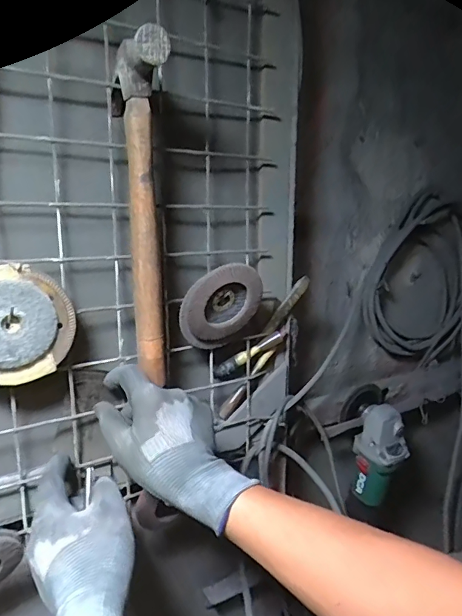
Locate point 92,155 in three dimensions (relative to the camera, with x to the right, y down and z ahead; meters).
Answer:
(-0.136, -0.150, 0.442)

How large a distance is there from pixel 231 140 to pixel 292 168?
9.1 centimetres

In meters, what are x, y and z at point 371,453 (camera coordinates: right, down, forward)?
(0.222, 0.229, 0.708)

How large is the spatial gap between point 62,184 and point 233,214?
198 mm

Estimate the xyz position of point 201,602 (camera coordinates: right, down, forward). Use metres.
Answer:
(-0.043, 0.426, 0.650)

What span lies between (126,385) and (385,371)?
0.601 meters

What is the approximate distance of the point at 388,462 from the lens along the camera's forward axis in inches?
27.56

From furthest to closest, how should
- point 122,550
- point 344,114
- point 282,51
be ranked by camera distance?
point 344,114 > point 282,51 > point 122,550

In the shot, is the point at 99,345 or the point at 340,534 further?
the point at 99,345

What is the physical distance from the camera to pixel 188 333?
502mm

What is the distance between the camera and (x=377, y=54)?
27.45 inches

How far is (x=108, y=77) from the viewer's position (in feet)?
1.413

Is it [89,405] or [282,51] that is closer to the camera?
[89,405]

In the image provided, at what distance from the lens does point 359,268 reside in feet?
2.572

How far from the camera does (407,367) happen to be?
0.882 m

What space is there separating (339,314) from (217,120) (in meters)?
0.409

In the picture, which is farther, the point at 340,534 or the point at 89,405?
the point at 89,405

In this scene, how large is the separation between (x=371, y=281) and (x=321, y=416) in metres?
0.240

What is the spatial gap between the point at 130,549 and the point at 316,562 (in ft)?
0.478

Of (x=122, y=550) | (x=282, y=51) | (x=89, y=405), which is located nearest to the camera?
(x=122, y=550)

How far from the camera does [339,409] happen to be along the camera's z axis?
0.737 m

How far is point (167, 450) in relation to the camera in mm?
394

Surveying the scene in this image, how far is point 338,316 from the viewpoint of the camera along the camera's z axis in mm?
784
